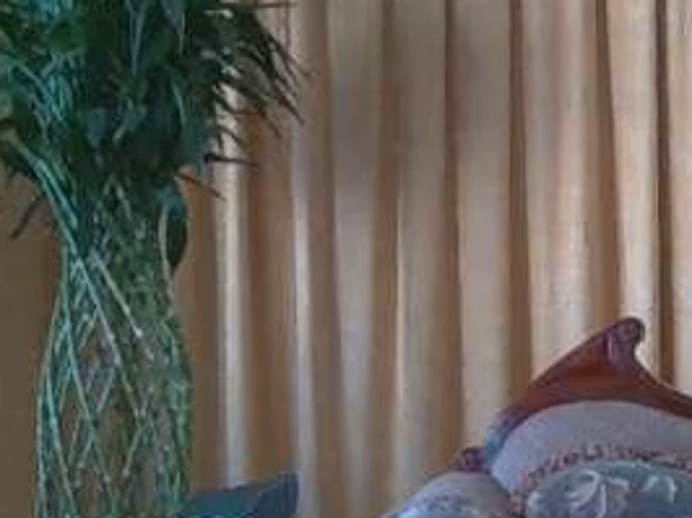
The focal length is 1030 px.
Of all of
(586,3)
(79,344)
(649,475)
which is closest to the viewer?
(649,475)

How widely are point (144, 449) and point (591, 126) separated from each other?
1.293 meters

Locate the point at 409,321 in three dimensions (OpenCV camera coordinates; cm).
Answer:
(17.0, 16.2, 266.0)

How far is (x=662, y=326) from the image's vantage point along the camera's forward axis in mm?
2441

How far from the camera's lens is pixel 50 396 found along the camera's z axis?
210.6 cm

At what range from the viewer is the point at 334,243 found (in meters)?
2.705

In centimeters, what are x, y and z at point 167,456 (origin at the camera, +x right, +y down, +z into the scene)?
(-35.8, 40.5, 217.1)

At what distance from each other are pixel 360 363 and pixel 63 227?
0.915m

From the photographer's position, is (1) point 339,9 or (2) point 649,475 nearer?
(2) point 649,475

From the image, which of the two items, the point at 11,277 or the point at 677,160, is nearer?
the point at 677,160

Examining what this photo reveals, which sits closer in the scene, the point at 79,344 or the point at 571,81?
the point at 79,344

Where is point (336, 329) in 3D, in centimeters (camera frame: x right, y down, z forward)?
(-1.7, 18.3, 270.8)

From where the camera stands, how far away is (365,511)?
2.695m

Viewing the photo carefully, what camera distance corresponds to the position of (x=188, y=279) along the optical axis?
110.44 inches

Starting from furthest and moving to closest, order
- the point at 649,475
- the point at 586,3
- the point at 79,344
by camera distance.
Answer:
the point at 586,3, the point at 79,344, the point at 649,475

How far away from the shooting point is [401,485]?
268.6cm

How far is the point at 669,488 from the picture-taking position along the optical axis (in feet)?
5.539

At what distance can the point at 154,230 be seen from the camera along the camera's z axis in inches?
84.75

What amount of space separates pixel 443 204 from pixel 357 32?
0.500m

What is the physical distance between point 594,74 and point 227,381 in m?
1.240

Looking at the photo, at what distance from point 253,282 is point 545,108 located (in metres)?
0.888

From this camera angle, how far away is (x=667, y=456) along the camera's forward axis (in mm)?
1750

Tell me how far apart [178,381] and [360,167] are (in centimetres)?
80.6
